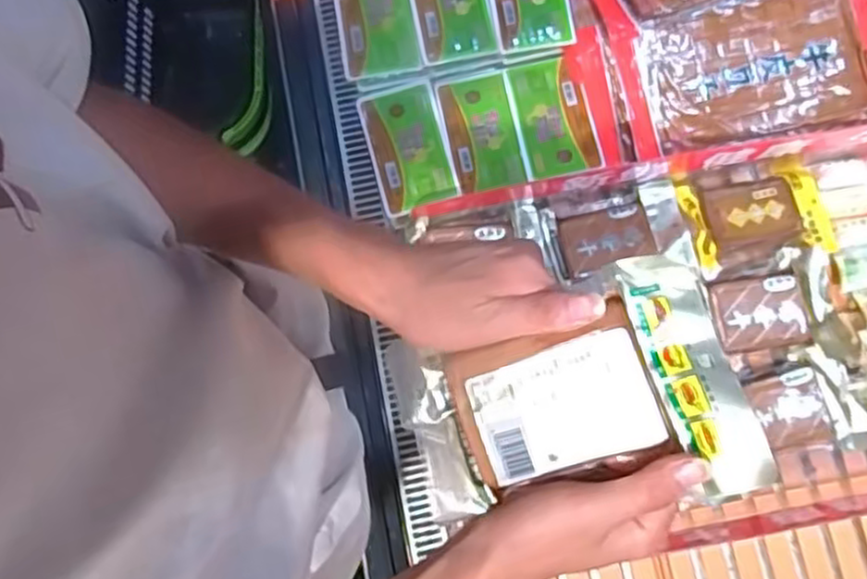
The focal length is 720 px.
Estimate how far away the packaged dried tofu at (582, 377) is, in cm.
38.7
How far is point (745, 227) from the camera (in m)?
0.815
